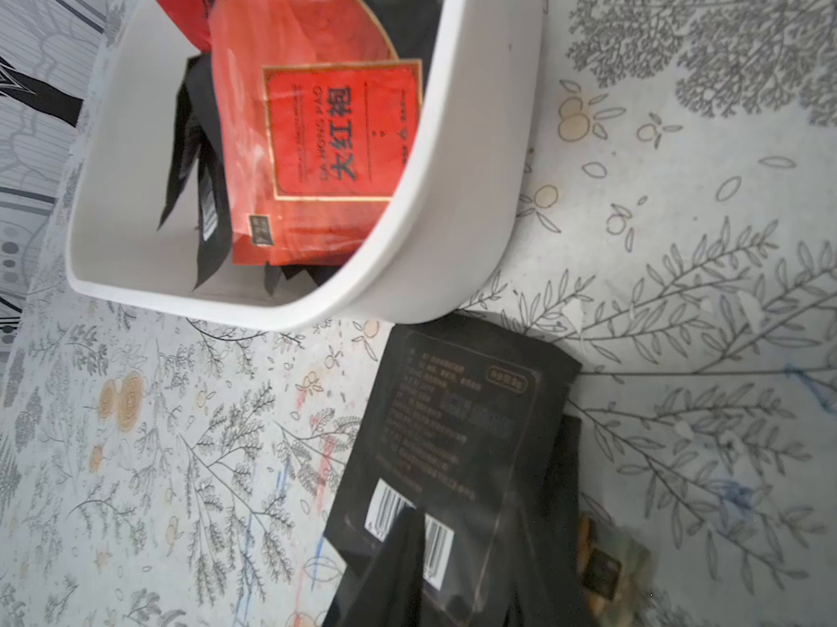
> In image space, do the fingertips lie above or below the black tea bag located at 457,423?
below
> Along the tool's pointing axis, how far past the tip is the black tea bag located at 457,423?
3.7 cm
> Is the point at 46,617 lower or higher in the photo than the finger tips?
lower
